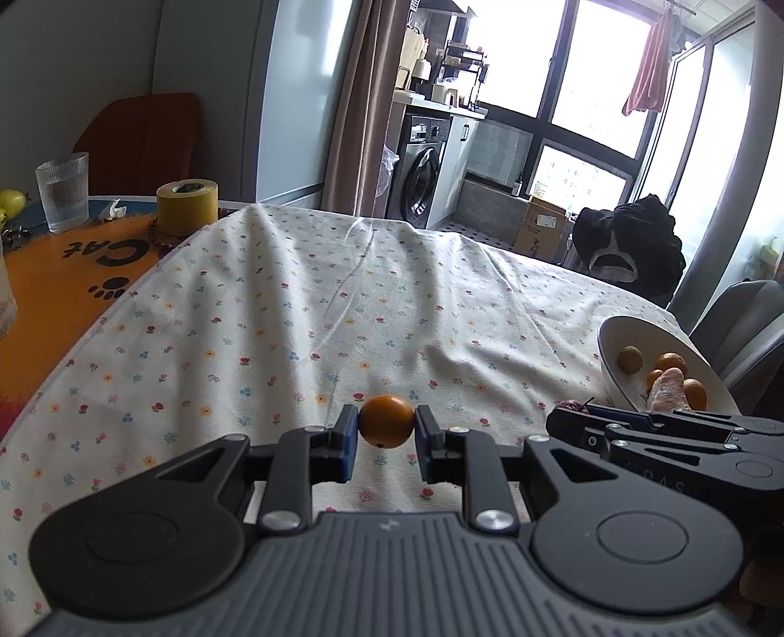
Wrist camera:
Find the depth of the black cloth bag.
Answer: 38.7 inches
